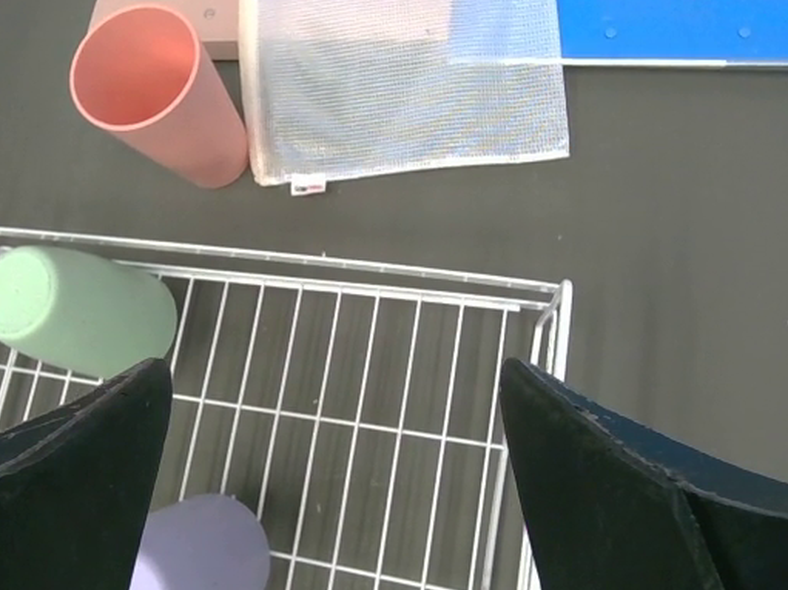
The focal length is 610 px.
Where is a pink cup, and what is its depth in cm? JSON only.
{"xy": [145, 83], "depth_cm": 42.1}
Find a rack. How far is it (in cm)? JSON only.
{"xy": [338, 378], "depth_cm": 42.7}
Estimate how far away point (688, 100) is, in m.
0.420
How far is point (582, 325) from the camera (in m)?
0.401
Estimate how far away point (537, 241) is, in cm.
42.0
